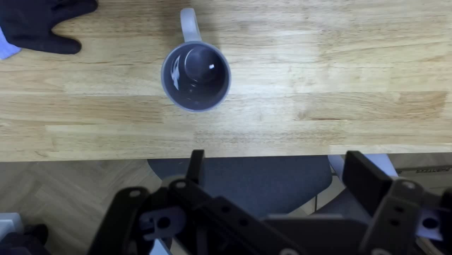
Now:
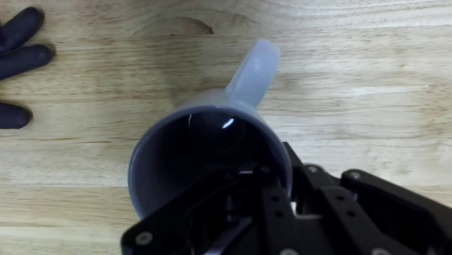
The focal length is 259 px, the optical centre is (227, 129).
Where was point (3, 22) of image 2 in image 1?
out of view
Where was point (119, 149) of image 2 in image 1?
[138, 69]
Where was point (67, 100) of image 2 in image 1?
[105, 36]
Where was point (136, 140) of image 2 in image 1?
[150, 63]
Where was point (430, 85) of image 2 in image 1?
[322, 30]
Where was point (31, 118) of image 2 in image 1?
[81, 48]
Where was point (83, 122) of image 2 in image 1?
[115, 51]
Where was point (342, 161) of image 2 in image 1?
[275, 77]
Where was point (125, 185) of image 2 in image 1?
[142, 94]
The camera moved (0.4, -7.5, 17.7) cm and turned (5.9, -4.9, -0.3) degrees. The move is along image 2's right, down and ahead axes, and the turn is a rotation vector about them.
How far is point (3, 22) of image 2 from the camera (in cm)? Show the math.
Match in image 1: out of view, so can't triangulate
Estimated depth ≈ 24.1 cm
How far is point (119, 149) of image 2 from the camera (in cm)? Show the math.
Match in image 1: (138, 69)
Lens distortion: small
Without the rotation = (138, 69) rotated by (-5.9, 4.9, 0.3) degrees = (164, 97)
Shift in y = 97 - 149 = -52 px
Pixels from centre = 97 - 129 = -32 px
Depth = (focal length · move down - pixels from centre · move ahead) / shift = (259 · (-7.5) - (-32) · 17.7) / (-52) = (-1942.5 - (-566.4)) / (-52) = -1376.1 / (-52) = 26.5 cm
